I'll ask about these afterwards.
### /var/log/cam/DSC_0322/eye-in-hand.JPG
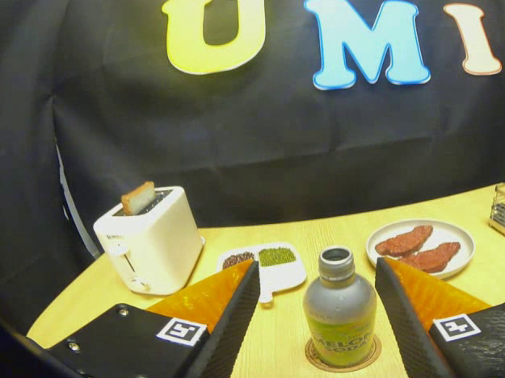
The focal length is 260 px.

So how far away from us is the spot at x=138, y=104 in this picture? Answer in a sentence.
The camera is separated from the spot at x=138, y=104 by 62.4 cm.
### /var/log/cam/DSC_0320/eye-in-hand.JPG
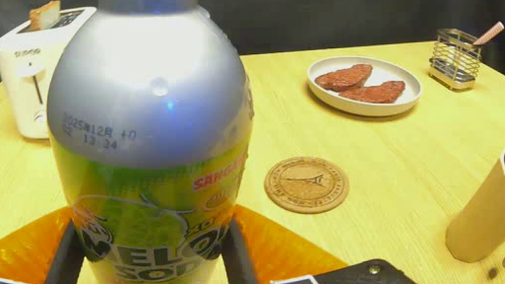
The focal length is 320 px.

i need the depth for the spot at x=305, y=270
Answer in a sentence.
The photo places the spot at x=305, y=270 at a depth of 10.3 cm.
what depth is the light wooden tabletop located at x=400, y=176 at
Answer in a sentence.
The depth at the light wooden tabletop located at x=400, y=176 is 33.4 cm.
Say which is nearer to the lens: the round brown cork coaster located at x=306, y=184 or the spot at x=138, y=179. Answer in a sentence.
Of the round brown cork coaster located at x=306, y=184 and the spot at x=138, y=179, the lower depth value goes to the spot at x=138, y=179.
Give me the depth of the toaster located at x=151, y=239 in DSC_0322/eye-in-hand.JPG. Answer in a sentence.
The range from the camera to the toaster located at x=151, y=239 in DSC_0322/eye-in-hand.JPG is 35.3 cm.
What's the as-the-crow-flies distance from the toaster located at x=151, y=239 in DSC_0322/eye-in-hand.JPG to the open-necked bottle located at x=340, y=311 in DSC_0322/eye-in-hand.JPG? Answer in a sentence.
distance from the toaster located at x=151, y=239 in DSC_0322/eye-in-hand.JPG to the open-necked bottle located at x=340, y=311 in DSC_0322/eye-in-hand.JPG is roughly 28.7 cm
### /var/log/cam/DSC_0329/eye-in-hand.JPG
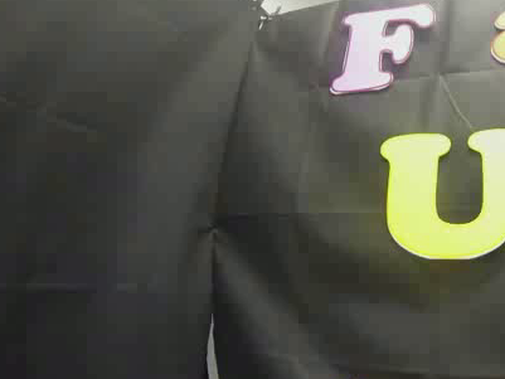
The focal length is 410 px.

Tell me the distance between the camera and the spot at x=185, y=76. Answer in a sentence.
The spot at x=185, y=76 sits 106.6 cm from the camera.
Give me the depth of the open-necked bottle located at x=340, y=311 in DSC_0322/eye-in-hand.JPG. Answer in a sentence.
The z-distance from the camera to the open-necked bottle located at x=340, y=311 in DSC_0322/eye-in-hand.JPG is 14.4 cm.
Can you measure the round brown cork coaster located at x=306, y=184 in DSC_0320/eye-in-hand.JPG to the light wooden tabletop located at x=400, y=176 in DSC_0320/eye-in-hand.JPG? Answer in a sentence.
From the round brown cork coaster located at x=306, y=184 in DSC_0320/eye-in-hand.JPG to the light wooden tabletop located at x=400, y=176 in DSC_0320/eye-in-hand.JPG it is 11.3 cm.
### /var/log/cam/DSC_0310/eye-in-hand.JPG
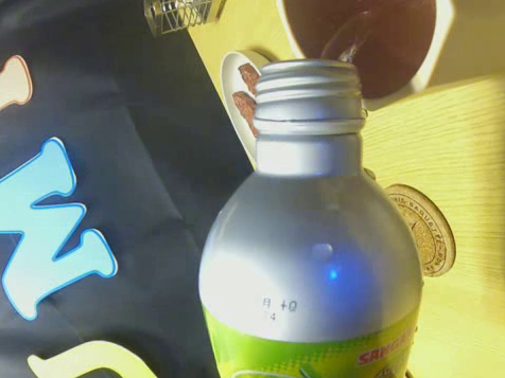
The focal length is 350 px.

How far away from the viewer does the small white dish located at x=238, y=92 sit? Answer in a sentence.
Judging by eye, the small white dish located at x=238, y=92 is 52.6 cm from the camera.
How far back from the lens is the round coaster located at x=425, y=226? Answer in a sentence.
The round coaster located at x=425, y=226 appears at a camera distance of 28.3 cm.
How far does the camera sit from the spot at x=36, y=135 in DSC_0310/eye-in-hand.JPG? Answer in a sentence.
The camera's distance to the spot at x=36, y=135 in DSC_0310/eye-in-hand.JPG comes out to 65.4 cm.
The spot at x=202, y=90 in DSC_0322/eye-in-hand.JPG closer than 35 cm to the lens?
no
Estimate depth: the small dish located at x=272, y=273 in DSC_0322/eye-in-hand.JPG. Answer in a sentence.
The camera sees the small dish located at x=272, y=273 in DSC_0322/eye-in-hand.JPG at a depth of 41.6 cm.
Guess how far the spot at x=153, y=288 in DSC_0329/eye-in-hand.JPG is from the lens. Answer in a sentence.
The spot at x=153, y=288 in DSC_0329/eye-in-hand.JPG lies at roughly 90.7 cm from the camera.
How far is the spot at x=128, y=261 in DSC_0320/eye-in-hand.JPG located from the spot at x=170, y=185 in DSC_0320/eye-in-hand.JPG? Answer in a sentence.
The actual distance between the spot at x=128, y=261 in DSC_0320/eye-in-hand.JPG and the spot at x=170, y=185 in DSC_0320/eye-in-hand.JPG is close to 5.0 cm.
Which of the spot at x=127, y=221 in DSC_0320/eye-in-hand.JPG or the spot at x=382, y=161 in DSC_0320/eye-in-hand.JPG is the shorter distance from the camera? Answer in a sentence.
Weighing the spot at x=127, y=221 in DSC_0320/eye-in-hand.JPG against the spot at x=382, y=161 in DSC_0320/eye-in-hand.JPG for camera distance, the nearer is the spot at x=127, y=221 in DSC_0320/eye-in-hand.JPG.
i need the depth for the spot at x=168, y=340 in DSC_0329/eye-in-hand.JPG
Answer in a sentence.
The range from the camera to the spot at x=168, y=340 in DSC_0329/eye-in-hand.JPG is 89.2 cm.
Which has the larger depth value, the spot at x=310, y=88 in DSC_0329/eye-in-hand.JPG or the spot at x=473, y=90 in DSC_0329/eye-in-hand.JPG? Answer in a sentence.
Comparing the spot at x=310, y=88 in DSC_0329/eye-in-hand.JPG with the spot at x=473, y=90 in DSC_0329/eye-in-hand.JPG, the object at greater depth is the spot at x=310, y=88 in DSC_0329/eye-in-hand.JPG.
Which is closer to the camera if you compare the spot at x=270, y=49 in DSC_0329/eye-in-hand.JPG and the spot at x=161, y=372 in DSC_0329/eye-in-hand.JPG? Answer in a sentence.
Of the spot at x=270, y=49 in DSC_0329/eye-in-hand.JPG and the spot at x=161, y=372 in DSC_0329/eye-in-hand.JPG, the one in front from the camera's view is the spot at x=161, y=372 in DSC_0329/eye-in-hand.JPG.
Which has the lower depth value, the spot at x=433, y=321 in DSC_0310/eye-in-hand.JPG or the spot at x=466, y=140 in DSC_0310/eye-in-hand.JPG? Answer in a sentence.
For the spot at x=433, y=321 in DSC_0310/eye-in-hand.JPG versus the spot at x=466, y=140 in DSC_0310/eye-in-hand.JPG, closer to the camera is the spot at x=466, y=140 in DSC_0310/eye-in-hand.JPG.
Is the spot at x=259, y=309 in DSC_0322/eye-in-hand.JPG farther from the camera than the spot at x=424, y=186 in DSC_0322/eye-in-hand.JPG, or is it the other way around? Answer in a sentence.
For the spot at x=259, y=309 in DSC_0322/eye-in-hand.JPG versus the spot at x=424, y=186 in DSC_0322/eye-in-hand.JPG, the deeper object is the spot at x=424, y=186 in DSC_0322/eye-in-hand.JPG.
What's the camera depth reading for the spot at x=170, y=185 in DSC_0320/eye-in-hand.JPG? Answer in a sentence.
The range from the camera to the spot at x=170, y=185 in DSC_0320/eye-in-hand.JPG is 8.2 cm.
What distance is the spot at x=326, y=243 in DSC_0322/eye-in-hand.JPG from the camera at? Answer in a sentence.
From where the picture was taken, the spot at x=326, y=243 in DSC_0322/eye-in-hand.JPG is about 49.5 cm away.
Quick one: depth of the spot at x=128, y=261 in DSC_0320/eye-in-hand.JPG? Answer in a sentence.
Judging by eye, the spot at x=128, y=261 in DSC_0320/eye-in-hand.JPG is 10.5 cm from the camera.
